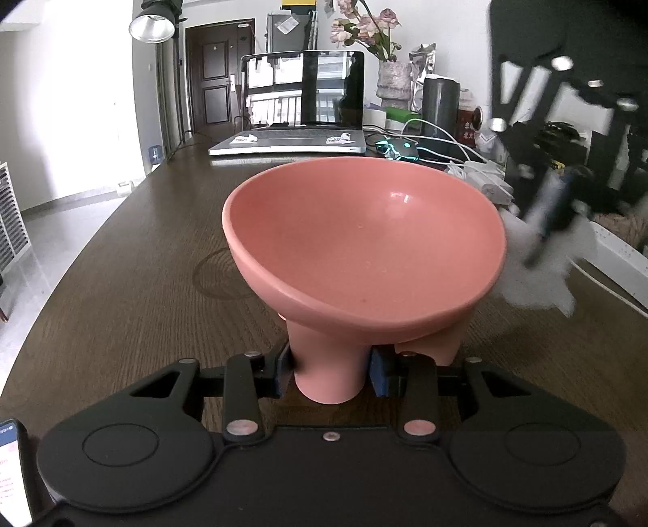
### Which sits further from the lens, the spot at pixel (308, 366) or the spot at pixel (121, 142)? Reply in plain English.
Out of the spot at pixel (121, 142) and the spot at pixel (308, 366), the one further from the camera is the spot at pixel (121, 142).

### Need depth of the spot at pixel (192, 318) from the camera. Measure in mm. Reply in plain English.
The spot at pixel (192, 318) has a depth from the camera of 174 mm.

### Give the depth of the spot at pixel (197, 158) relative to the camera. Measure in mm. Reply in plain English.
From where the picture was taken, the spot at pixel (197, 158) is about 519 mm away.

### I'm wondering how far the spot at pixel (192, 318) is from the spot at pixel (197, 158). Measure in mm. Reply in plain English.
Straight-line distance, the spot at pixel (197, 158) to the spot at pixel (192, 318): 458 mm.

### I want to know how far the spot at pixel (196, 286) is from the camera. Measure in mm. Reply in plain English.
In this image, the depth of the spot at pixel (196, 286) is roughly 201 mm.

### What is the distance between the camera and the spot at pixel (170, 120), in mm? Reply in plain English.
From the lens, the spot at pixel (170, 120) is about 3125 mm away.

